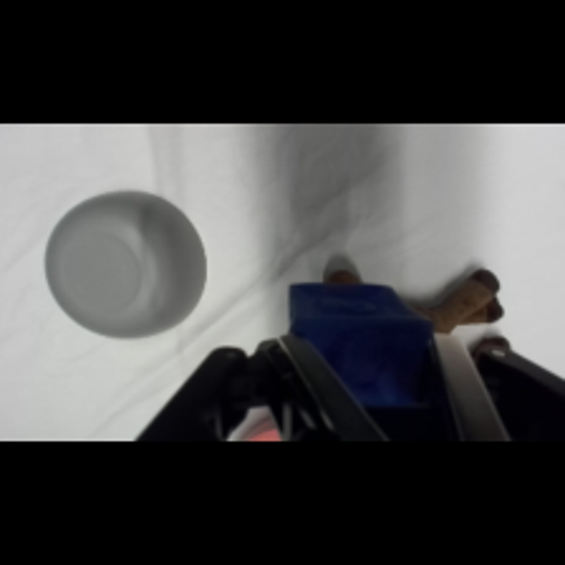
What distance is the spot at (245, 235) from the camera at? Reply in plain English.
Close to 35.5 centimeters.
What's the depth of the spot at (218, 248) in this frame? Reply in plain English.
Somewhere near 35.9 centimeters.
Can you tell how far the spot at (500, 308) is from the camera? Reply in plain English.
Roughly 33.0 centimeters.
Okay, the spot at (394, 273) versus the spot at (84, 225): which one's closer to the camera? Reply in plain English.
Should be the spot at (84, 225).
